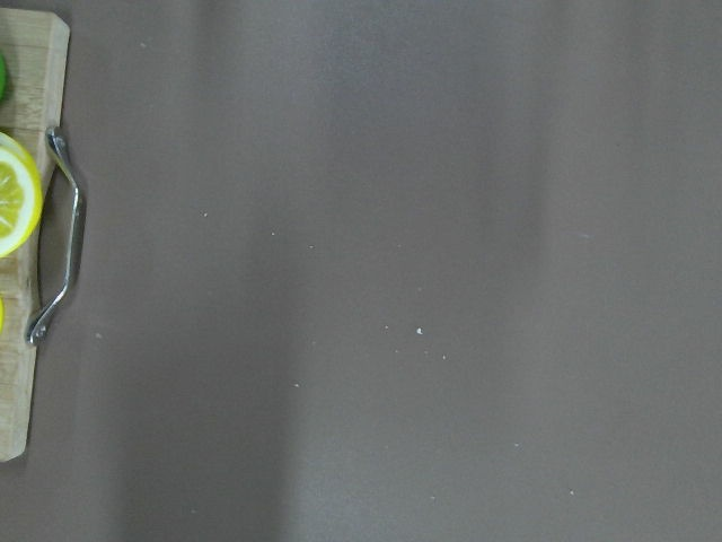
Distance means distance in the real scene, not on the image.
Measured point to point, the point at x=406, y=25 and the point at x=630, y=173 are 15.3 centimeters apart.
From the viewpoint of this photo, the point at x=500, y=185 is 29.7 centimeters away.
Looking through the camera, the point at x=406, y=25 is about 29.8 centimeters away.
